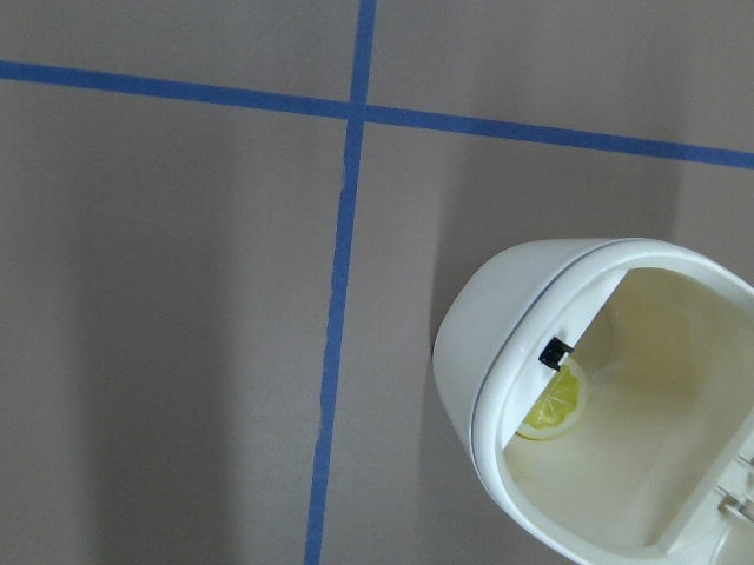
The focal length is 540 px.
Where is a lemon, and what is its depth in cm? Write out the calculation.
Position in the image: (556, 411)
Edges: (536, 439), (582, 373)
Size in pixels = √((582 − 536)² + (439 − 373)²) = 80 px
True size ≈ 5.1 cm
Distance from the camera = focal length × true size ÷ size in pixels = 540 × 5.1 ÷ 80 = 34.4 cm
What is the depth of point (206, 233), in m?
0.324
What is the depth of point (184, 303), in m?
0.327
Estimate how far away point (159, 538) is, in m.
0.341
